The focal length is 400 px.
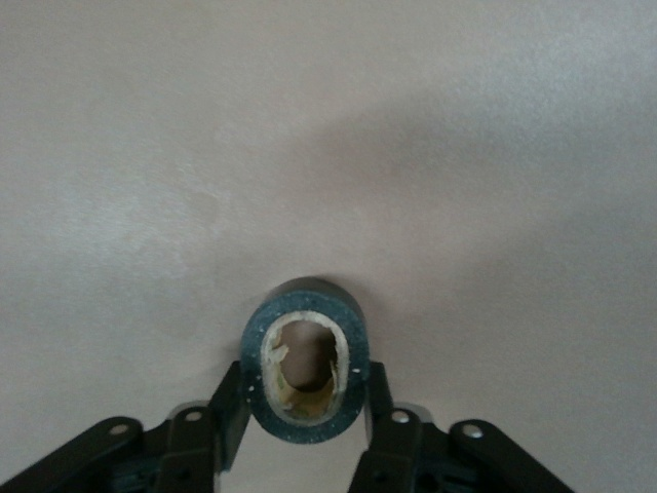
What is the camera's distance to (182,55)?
0.457ft

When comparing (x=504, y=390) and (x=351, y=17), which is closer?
(x=351, y=17)

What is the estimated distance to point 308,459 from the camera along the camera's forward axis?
0.541 feet

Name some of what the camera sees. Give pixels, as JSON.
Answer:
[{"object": "black tape ring", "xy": [305, 320]}]

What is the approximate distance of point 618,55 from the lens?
5.34 inches

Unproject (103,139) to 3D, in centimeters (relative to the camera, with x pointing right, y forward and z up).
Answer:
(-8.4, 14.5, 4.1)

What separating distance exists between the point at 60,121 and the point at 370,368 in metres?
0.147

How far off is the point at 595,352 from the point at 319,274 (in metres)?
0.112

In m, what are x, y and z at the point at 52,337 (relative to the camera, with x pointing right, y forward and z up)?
(-0.112, 0.159, -0.035)

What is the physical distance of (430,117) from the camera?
0.462ft

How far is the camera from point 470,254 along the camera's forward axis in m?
0.149

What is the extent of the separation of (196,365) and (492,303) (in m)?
0.119

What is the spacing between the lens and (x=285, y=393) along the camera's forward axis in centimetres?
15.1

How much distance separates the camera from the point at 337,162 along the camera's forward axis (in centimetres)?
14.4

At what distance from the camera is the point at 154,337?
0.516ft

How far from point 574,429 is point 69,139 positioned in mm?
226

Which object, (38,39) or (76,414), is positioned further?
(76,414)
